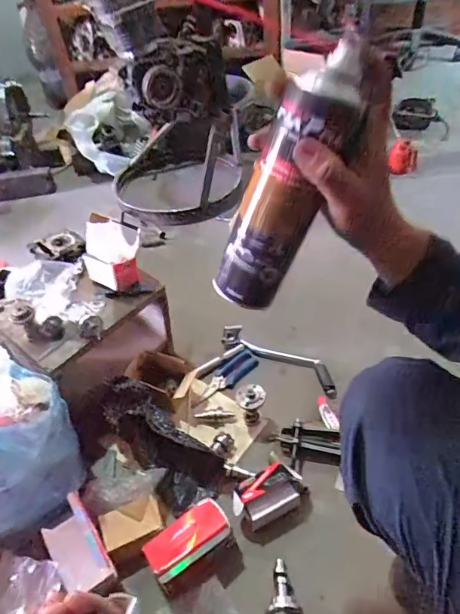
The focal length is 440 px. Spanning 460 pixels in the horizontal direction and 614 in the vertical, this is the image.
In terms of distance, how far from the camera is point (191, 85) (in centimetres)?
134.5

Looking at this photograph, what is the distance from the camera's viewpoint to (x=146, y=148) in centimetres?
168.3

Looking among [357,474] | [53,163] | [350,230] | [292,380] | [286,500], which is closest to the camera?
[350,230]

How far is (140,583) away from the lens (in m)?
0.683

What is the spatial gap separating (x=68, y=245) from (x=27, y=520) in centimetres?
76.1

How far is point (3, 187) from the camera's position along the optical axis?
64.07 inches

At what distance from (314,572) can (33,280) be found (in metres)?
0.723

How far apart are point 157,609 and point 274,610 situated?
18.0 cm

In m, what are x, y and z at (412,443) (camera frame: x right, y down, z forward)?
(0.173, 0.129, 0.412)

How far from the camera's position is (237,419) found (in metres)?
0.875

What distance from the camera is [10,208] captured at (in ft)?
5.343

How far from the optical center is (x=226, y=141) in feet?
4.808

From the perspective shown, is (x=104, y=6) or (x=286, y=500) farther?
(x=104, y=6)

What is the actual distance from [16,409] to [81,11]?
189.7cm

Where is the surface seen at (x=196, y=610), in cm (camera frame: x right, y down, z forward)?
(-5.0, 45.4, 65.2)

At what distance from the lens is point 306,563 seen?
2.277ft

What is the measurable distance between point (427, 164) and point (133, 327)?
4.284ft

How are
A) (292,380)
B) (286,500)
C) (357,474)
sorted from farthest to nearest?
1. (292,380)
2. (286,500)
3. (357,474)

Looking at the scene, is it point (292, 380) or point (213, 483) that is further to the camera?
point (292, 380)

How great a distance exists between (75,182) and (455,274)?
5.120ft

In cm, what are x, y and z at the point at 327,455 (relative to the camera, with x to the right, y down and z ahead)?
(17.8, 27.2, 79.5)

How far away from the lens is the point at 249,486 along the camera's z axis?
0.709 meters
